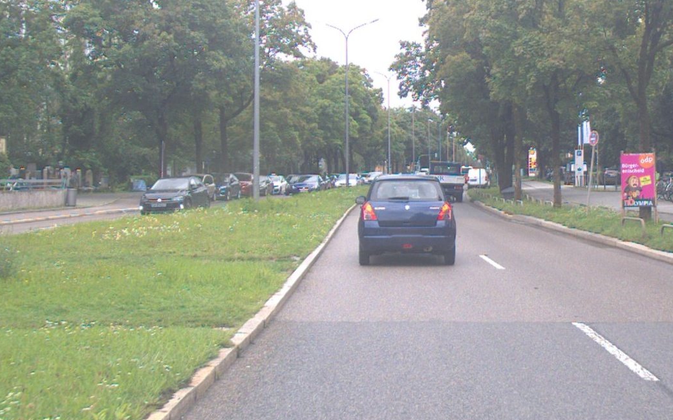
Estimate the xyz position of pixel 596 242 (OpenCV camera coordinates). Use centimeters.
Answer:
(613, 75, 2420)

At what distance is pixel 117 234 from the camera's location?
22930 mm

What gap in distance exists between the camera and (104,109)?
67.1 metres

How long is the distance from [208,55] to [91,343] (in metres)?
53.2

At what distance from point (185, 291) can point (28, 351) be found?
468cm

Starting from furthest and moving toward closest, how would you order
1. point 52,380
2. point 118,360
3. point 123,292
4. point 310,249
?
point 310,249, point 123,292, point 118,360, point 52,380

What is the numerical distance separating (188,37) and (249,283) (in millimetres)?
48228

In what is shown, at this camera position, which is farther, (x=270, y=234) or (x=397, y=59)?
(x=397, y=59)

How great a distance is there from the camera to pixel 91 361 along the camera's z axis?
23.2 ft

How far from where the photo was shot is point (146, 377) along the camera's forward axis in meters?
6.80

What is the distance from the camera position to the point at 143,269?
52.6 feet

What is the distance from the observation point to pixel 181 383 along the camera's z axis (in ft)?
22.9

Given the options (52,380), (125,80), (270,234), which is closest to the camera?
(52,380)

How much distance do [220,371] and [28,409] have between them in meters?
2.29

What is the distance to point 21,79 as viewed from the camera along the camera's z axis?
2308 inches

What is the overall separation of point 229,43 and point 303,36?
1429 centimetres

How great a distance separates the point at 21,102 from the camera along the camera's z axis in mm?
65665

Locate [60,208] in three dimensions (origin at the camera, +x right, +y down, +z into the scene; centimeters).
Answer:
(-1192, -8, 4712)

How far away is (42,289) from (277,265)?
433cm

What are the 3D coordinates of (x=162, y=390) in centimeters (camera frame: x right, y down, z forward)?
(-106, 106, 666)

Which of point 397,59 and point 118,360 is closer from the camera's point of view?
point 118,360

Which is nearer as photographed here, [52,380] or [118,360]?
[52,380]

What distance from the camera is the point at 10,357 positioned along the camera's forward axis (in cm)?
752
